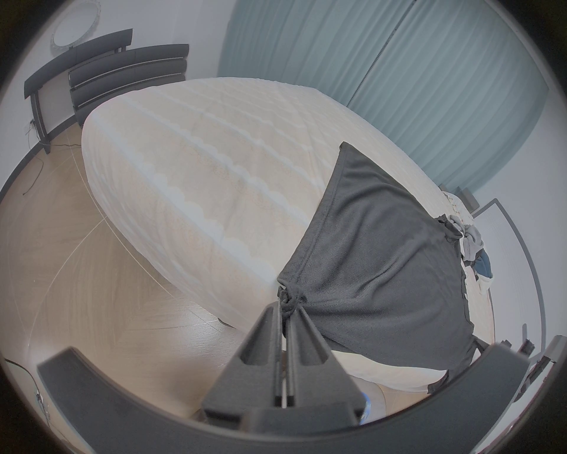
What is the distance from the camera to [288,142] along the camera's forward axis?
10.02 inches

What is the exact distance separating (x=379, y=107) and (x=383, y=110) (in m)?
0.052

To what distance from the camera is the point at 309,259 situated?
0.471ft

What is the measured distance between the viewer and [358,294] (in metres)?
0.138

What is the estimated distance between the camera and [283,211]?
0.555ft

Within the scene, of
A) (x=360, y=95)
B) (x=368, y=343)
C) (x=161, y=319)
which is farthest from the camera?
(x=360, y=95)

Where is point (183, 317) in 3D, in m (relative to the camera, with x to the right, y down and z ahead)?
(-0.313, 0.283, 0.392)

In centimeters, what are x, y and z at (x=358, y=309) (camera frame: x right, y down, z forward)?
(7.6, 8.1, 13.1)

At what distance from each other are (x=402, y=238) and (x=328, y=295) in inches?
7.18

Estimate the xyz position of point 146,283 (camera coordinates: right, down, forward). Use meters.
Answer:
(-0.450, 0.184, 0.388)

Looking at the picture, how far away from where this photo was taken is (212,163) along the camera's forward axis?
16.8 centimetres

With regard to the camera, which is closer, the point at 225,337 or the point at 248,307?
the point at 248,307

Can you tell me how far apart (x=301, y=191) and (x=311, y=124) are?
27.8 centimetres

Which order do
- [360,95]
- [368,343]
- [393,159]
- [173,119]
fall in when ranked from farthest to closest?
[360,95] > [393,159] > [173,119] > [368,343]

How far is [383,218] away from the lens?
0.220m

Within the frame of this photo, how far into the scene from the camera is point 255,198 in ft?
0.542

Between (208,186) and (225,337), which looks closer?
(208,186)

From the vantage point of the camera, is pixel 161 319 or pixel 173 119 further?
pixel 161 319

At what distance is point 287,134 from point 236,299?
29.0cm

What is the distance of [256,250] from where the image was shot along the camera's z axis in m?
0.138

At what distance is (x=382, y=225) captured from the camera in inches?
8.30

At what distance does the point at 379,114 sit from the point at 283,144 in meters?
1.511
